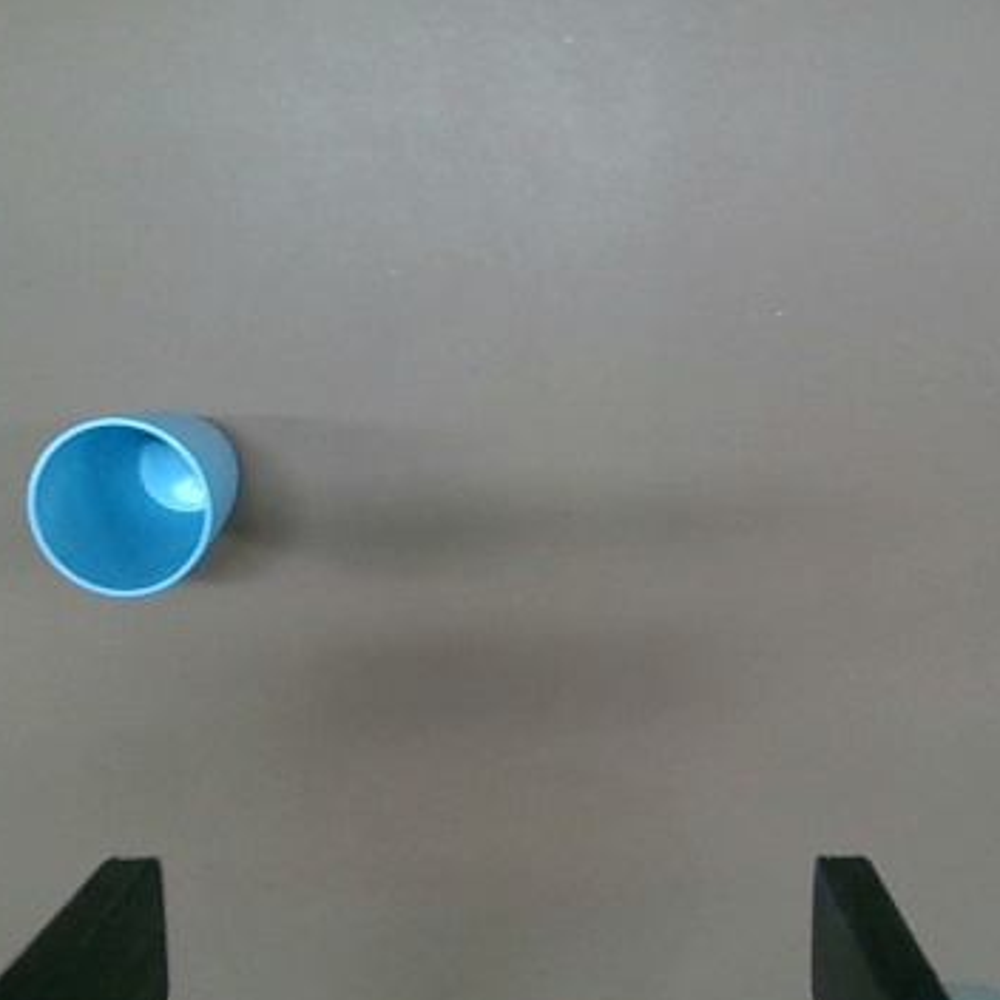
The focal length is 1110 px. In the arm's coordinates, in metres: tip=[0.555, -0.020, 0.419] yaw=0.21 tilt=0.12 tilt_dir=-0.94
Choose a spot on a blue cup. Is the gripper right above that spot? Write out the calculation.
Blue cup: at (134, 492)
Going straight down, the gripper lands at: (503, 426)
Gap right in the image ≈ -0.189 m
Gap up in the image ≈ -0.026 m
Image right, in the arm's axes = (cos(yaw), sin(yaw)) = (cos(0.21), sin(0.21)) = (0.978, 0.208)
Image up, in the arm's axes = (-sin(yaw), cos(yaw)) = (-0.208, 0.978)
Move = gap right · image right + gap up · image up = -0.189 · (0.978, 0.208) + (-0.026) · (-0.208, 0.978) = (-0.179, -0.065) m
Target = tip + move = (0.555, -0.020) + (-0.179, -0.065) = (0.376, -0.085) m
Distance to move = √((-0.179)² + (-0.065)²) = 0.190 m
Lined up (within 0.02 m)? 0.190 ≥ 0.02, so no
